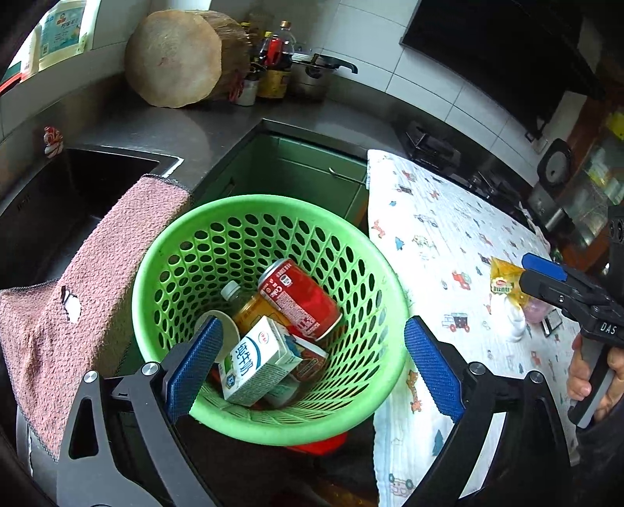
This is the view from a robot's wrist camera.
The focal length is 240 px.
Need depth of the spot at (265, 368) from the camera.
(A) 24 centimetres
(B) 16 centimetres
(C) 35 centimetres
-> A
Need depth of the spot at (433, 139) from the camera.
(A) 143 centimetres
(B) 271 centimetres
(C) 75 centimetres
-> C
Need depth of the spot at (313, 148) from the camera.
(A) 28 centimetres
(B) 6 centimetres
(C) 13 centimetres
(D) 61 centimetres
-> D
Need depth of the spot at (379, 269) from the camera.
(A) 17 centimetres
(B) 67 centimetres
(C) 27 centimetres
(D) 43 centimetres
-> C
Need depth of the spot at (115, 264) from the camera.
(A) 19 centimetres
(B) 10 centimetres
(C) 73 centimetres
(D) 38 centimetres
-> A
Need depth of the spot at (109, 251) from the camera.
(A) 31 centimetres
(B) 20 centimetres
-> B
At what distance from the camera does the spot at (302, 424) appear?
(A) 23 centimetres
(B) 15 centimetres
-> B
